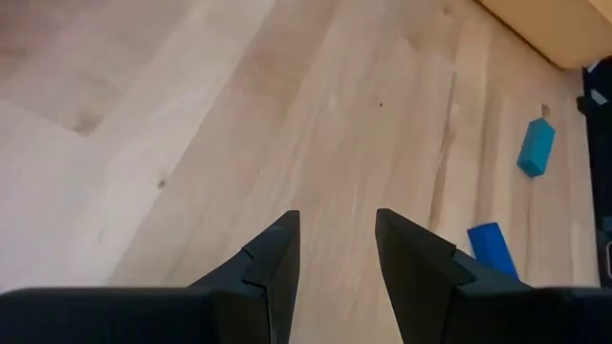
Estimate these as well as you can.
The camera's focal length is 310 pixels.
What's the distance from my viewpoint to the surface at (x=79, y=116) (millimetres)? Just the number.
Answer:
168
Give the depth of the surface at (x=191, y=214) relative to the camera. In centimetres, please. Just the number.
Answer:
17.8
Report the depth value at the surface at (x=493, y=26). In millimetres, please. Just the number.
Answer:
387
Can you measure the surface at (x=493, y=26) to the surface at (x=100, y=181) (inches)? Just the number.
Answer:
17.8
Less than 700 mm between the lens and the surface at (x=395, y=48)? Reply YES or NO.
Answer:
YES.
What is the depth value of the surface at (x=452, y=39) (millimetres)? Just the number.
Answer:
340
